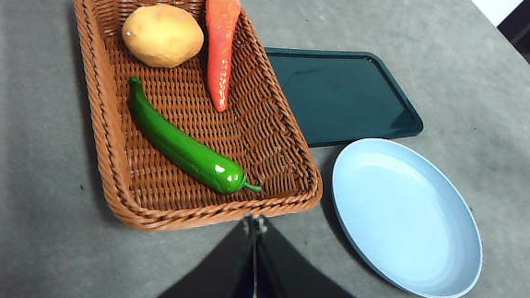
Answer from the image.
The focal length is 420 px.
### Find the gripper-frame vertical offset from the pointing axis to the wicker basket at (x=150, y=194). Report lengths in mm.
down 98 mm

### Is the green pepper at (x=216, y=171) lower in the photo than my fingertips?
no

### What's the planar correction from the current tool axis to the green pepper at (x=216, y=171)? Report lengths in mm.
left 35 mm; down 81 mm

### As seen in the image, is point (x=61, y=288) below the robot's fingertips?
yes

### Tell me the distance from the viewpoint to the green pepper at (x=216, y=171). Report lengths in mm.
372 mm

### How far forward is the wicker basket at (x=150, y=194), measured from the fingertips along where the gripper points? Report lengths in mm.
216 mm

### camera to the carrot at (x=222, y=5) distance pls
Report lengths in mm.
472 mm

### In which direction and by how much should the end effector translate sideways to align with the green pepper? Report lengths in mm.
left 35 mm

